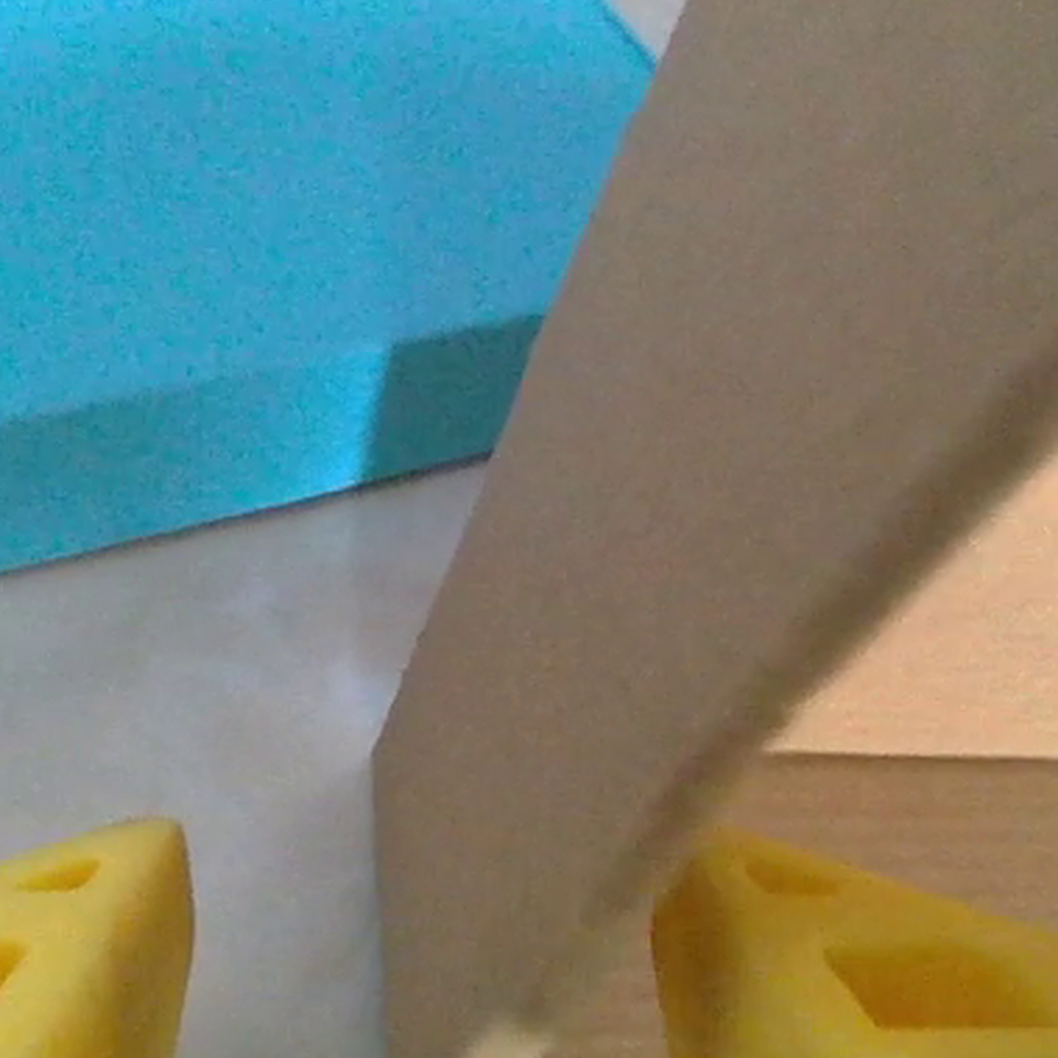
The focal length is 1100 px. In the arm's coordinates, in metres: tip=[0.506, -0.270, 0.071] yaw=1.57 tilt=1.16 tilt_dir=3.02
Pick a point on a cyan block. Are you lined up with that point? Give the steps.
Cyan block: at (15, 216)
Where the gripper would land, going straight down: (423, 879)
Gap right in the picture ≈ -0.055 m
Gap up in the picture ≈ 0.092 m
Picture right, in the arm's axes = (cos(yaw), sin(yaw)) = (cos(1.57), sin(1.57)) = (0.001, 1.000)
Picture up, in the arm's axes = (-sin(yaw), cos(yaw)) = (-1.000, 0.001)
Move = gap right × picture right + gap up × picture up = -0.055 × (0.001, 1.000) + 0.092 × (-1.000, 0.001) = (-0.092, -0.055) m
Target = tip + move = (0.506, -0.270) + (-0.092, -0.055) = (0.414, -0.325) m
Length of the move = √((-0.092)² + (-0.055)²) = 0.107 m
Lined up (within 0.02 m)? 0.107 ≥ 0.02, so no
